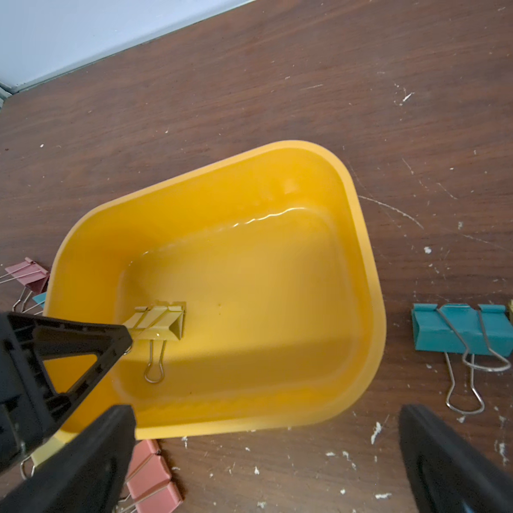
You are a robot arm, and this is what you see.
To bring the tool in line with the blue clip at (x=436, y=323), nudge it right.
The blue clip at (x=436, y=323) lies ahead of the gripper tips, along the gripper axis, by 86 millimeters.
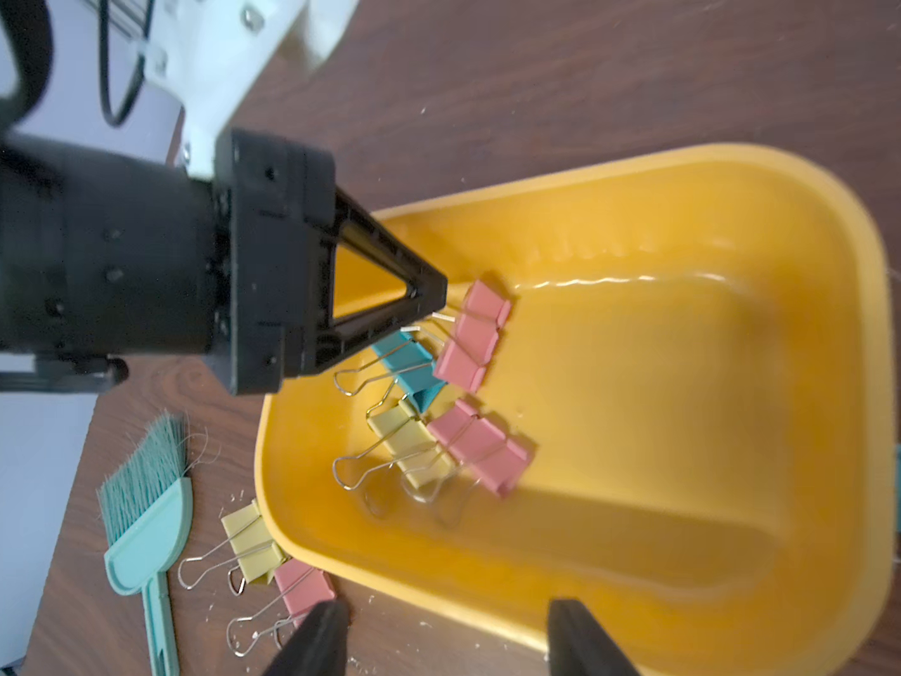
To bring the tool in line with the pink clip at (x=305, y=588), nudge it left.
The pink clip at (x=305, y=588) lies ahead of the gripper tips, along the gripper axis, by 119 millimeters.
